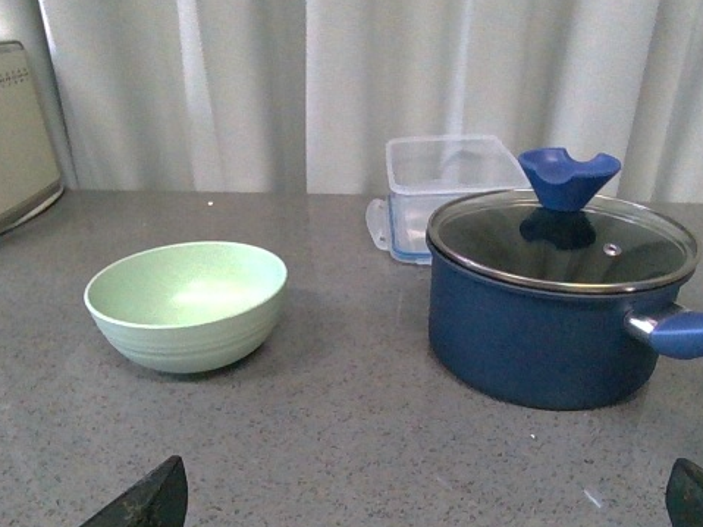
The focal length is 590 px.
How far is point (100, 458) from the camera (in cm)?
32.9
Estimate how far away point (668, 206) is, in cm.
73.0
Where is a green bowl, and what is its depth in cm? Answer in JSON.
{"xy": [185, 309], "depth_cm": 45.2}
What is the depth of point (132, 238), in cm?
62.2
